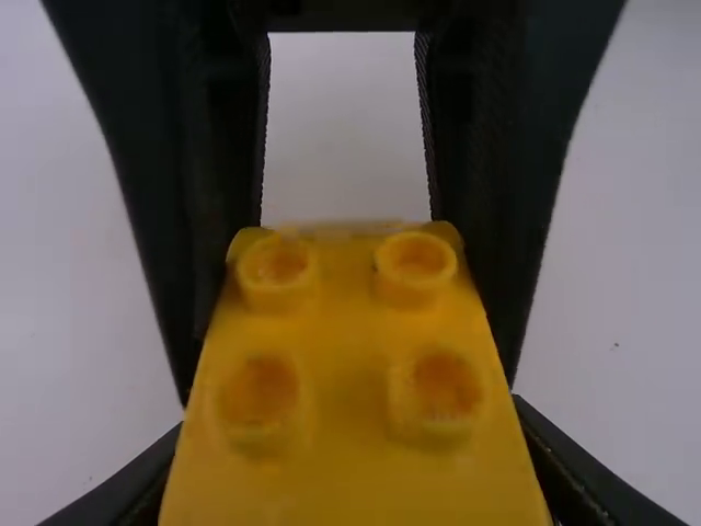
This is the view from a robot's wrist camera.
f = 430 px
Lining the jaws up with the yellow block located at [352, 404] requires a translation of 1 mm left and 37 mm up.
